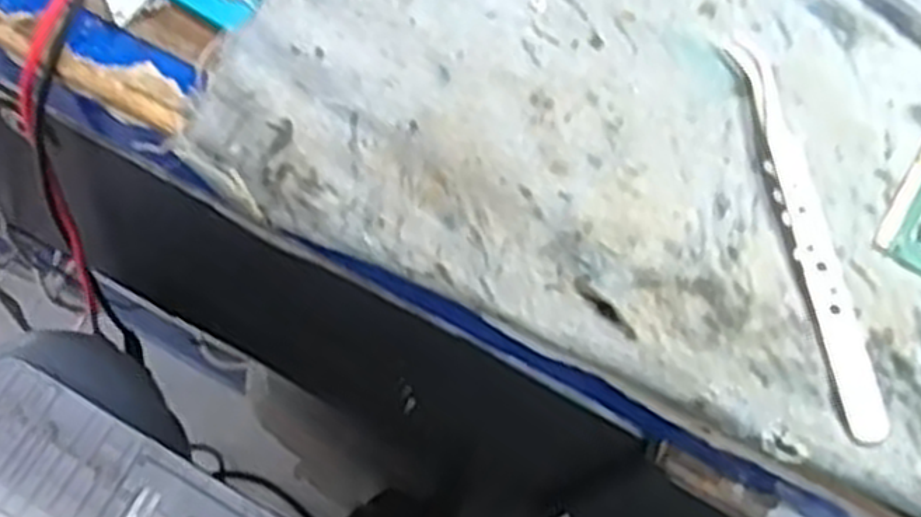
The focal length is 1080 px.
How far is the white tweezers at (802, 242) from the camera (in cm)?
30.4
